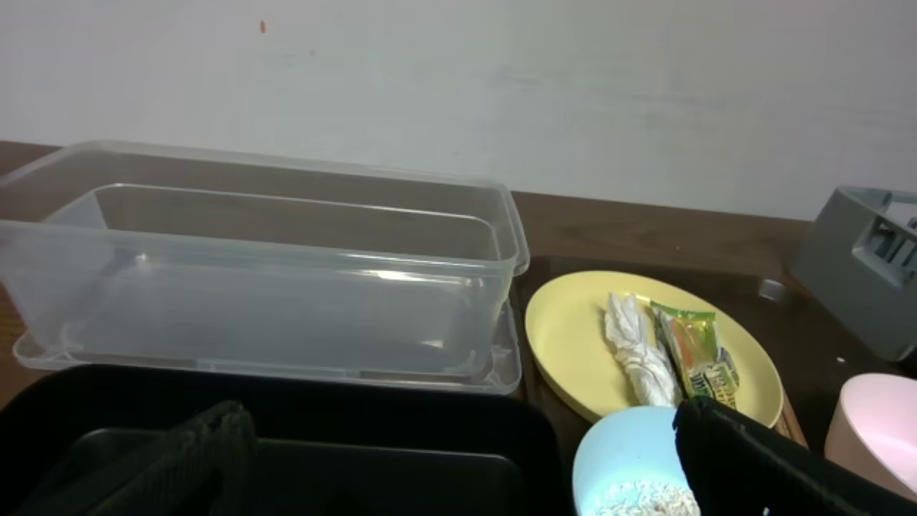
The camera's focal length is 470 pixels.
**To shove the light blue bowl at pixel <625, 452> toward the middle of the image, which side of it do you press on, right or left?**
Right

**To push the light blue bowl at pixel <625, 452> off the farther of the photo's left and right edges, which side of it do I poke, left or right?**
Right

